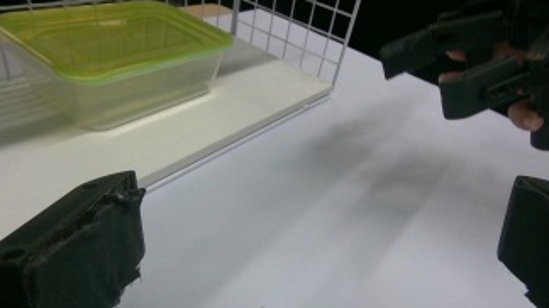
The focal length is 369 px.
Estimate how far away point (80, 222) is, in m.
0.067
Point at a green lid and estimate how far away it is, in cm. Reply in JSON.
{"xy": [109, 36], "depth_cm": 32.0}
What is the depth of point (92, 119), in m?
0.252
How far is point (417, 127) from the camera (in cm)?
40.7
